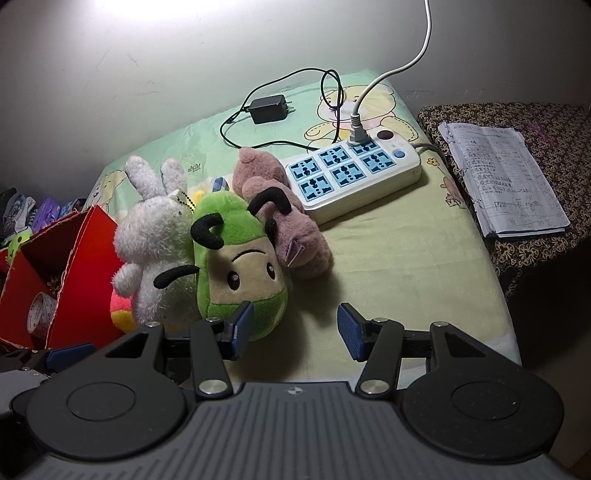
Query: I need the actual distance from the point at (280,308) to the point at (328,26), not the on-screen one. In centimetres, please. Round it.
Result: Approx. 54 cm.
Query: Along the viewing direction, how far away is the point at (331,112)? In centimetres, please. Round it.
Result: Approx. 45 cm.
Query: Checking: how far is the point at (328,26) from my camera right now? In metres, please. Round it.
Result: Approx. 0.43 m.
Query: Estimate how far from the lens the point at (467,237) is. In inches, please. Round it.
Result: Approx. 10 in.
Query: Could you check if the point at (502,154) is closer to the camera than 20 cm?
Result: No.
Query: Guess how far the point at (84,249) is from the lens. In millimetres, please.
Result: Approx. 241 mm.
